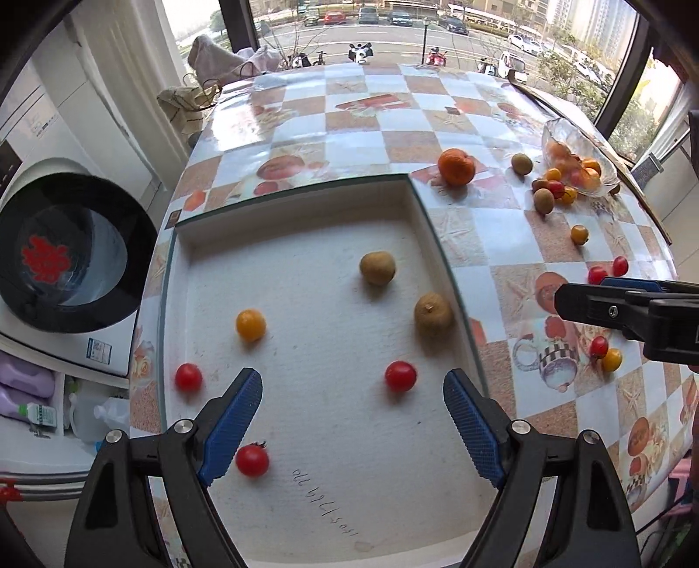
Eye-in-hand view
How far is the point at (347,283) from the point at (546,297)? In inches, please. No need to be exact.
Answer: 7 in
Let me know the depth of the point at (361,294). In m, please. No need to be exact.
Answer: 0.20 m
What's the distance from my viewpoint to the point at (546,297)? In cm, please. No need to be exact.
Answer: 19 cm
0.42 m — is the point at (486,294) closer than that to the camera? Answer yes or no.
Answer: yes
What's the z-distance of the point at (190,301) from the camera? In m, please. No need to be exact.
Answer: 0.20 m
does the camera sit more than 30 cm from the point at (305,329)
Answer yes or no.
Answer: no
